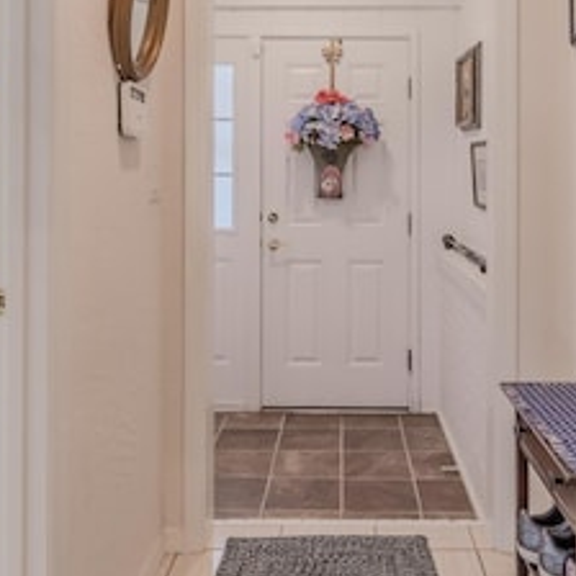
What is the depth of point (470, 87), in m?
3.33
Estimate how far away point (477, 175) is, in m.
3.12
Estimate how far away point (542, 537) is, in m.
1.52
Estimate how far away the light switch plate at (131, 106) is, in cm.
196.7
